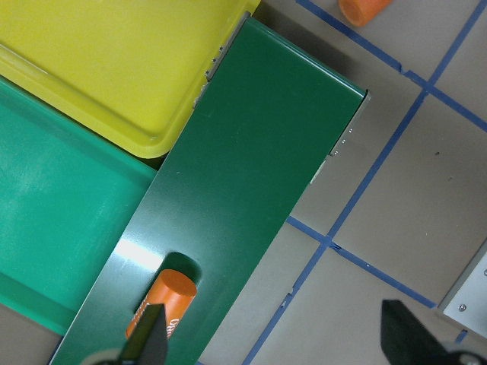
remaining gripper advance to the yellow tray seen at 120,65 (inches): 11
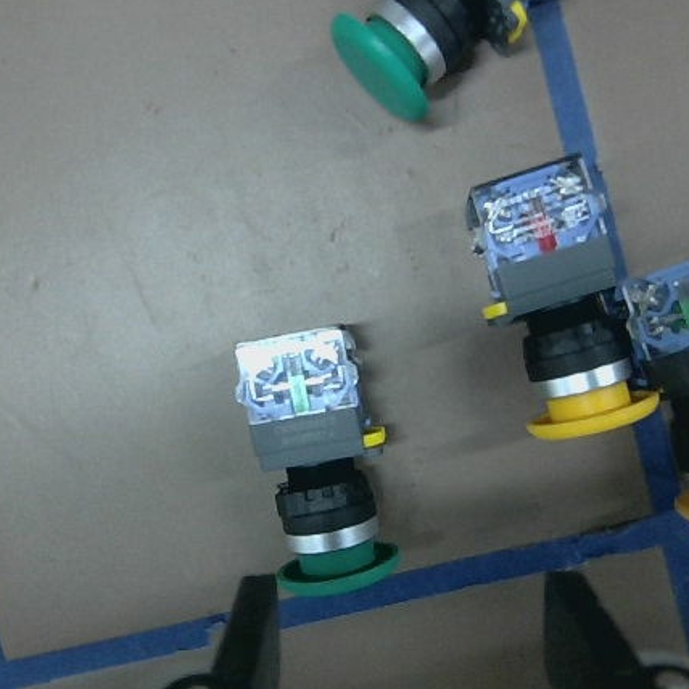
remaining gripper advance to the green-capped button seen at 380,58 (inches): 2
